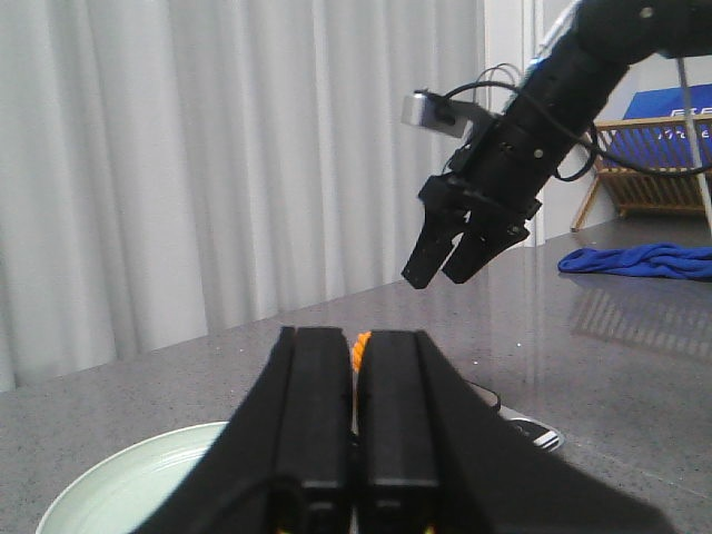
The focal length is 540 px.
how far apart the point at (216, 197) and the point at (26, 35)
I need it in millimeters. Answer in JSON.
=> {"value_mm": 296}
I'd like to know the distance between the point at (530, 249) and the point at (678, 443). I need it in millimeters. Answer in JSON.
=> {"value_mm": 774}
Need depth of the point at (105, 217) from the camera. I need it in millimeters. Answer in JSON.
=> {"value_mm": 705}
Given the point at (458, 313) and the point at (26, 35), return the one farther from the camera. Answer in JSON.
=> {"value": "point at (458, 313)"}
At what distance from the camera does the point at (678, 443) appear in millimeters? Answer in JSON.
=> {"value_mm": 433}
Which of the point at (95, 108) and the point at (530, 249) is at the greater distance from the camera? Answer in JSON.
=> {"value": "point at (530, 249)"}
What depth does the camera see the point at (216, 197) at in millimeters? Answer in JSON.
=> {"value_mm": 796}
